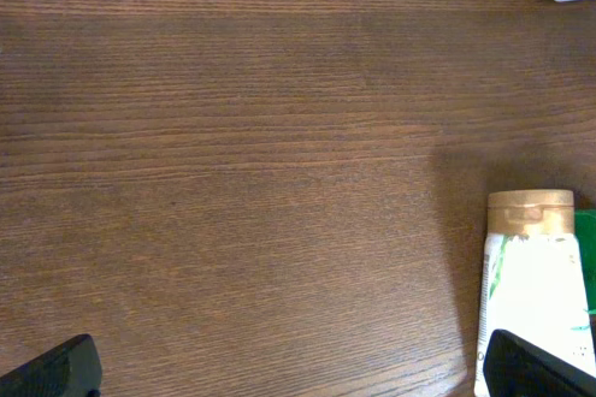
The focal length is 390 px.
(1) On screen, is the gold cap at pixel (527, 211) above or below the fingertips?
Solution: above
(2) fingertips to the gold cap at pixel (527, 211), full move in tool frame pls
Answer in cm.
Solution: right 14.2cm, down 2.9cm, forward 14.3cm
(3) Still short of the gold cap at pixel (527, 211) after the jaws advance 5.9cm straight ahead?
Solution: yes
